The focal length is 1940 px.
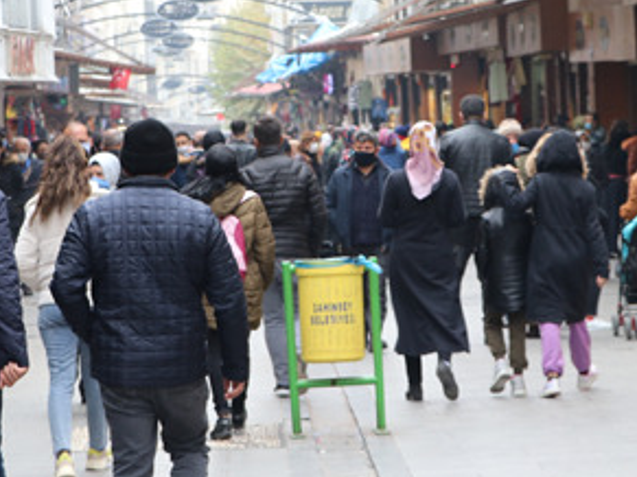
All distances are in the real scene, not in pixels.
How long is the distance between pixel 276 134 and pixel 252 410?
1762mm

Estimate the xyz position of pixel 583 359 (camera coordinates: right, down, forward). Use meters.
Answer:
(1.68, 0.77, 12.25)

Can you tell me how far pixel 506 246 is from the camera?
1227 cm

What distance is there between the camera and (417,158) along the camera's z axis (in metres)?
11.9

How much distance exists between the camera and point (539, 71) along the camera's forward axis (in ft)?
124

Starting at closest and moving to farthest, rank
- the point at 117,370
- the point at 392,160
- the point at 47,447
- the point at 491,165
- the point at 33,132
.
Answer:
the point at 117,370, the point at 47,447, the point at 491,165, the point at 392,160, the point at 33,132

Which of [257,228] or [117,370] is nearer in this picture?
[117,370]

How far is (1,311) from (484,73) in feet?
124

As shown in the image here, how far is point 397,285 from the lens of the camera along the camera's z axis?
11954 millimetres

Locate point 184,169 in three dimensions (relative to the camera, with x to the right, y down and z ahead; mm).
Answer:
(-1200, -620, 17394)

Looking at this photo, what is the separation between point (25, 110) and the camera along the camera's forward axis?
5024 cm

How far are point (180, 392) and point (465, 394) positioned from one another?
576 cm

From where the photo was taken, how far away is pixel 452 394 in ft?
39.6

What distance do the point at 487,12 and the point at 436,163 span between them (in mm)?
23402

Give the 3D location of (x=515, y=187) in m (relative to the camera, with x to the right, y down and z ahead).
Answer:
(1.26, -0.33, 12.40)

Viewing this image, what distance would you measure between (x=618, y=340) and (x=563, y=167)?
362 cm

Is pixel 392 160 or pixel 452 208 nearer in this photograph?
pixel 452 208

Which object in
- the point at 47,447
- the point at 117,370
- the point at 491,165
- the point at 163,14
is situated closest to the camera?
the point at 117,370

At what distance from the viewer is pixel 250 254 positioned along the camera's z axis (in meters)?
10.9

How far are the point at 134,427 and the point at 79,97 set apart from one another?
58.8 m

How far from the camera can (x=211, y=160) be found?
10719 millimetres

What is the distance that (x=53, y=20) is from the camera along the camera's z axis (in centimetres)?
4890

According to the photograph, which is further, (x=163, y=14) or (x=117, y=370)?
(x=163, y=14)
